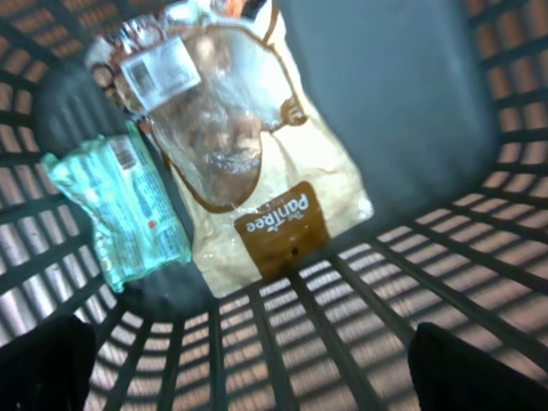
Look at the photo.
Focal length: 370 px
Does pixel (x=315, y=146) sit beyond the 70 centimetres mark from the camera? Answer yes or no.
No.
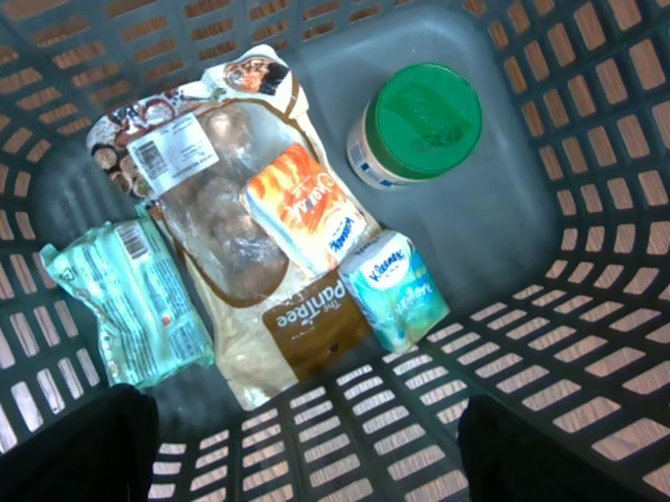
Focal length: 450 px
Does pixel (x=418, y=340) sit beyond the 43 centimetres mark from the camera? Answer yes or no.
No.
